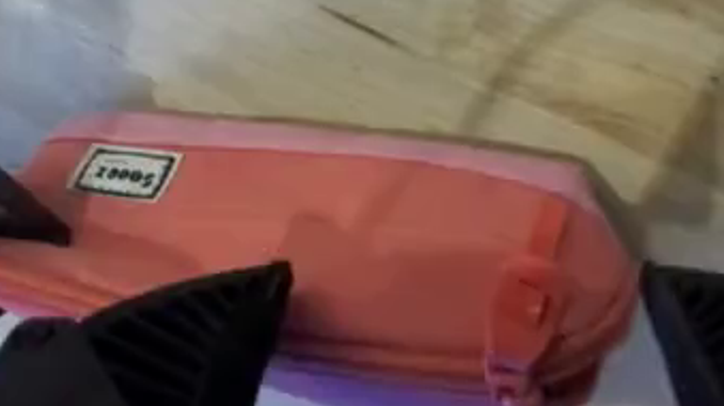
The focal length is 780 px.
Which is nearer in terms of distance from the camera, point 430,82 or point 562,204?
point 562,204

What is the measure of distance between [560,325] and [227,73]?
169 millimetres

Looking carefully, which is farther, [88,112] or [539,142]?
[88,112]

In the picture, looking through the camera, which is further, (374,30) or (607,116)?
(374,30)

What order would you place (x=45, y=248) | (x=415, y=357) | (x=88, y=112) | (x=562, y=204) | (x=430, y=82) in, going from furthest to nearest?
(x=88, y=112)
(x=430, y=82)
(x=45, y=248)
(x=562, y=204)
(x=415, y=357)

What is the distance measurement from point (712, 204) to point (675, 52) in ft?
0.172

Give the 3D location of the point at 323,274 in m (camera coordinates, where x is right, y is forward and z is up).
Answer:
(-0.011, 0.229, -0.021)

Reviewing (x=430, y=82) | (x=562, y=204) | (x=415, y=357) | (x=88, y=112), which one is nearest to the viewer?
(x=415, y=357)

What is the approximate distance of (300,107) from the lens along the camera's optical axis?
0.299m

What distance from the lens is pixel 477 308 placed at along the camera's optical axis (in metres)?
0.203

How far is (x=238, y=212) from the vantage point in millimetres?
247

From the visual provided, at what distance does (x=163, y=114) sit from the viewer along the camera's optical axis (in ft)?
1.007

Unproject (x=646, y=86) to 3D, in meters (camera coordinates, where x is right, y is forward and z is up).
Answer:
(0.095, 0.252, 0.039)

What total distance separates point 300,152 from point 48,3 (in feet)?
0.455

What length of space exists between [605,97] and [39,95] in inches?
8.99

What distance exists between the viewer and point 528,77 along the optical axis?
0.873 feet

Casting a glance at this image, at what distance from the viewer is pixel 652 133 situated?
255mm

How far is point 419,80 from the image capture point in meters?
0.280

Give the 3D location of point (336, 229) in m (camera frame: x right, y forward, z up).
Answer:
(-0.007, 0.234, -0.008)

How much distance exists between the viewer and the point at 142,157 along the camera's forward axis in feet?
0.927

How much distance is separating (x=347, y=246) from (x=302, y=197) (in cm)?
2.4

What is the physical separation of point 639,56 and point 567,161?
0.042 m

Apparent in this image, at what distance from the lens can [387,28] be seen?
0.281 metres
